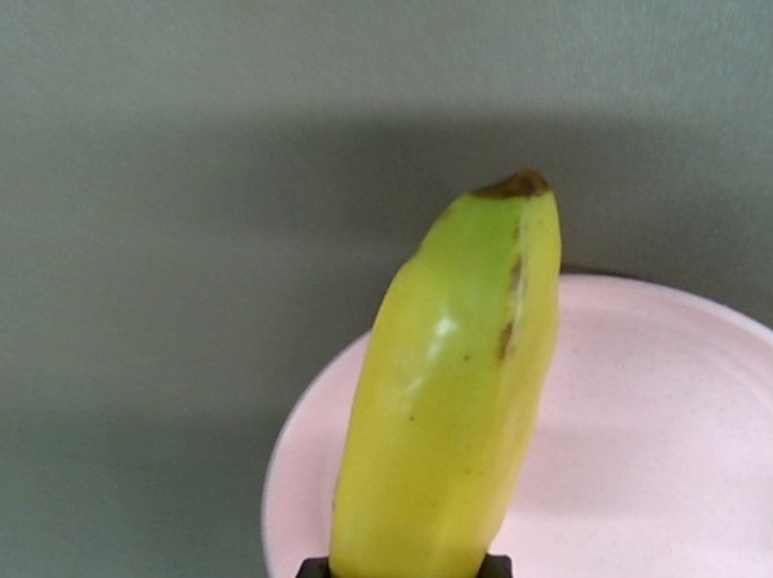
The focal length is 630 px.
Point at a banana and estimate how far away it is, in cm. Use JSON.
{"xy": [463, 333], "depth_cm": 11.3}
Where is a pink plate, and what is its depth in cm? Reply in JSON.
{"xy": [710, 508], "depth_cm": 20.0}
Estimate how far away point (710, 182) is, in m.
0.17
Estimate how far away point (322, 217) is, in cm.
19.4
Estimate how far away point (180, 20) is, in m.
0.18
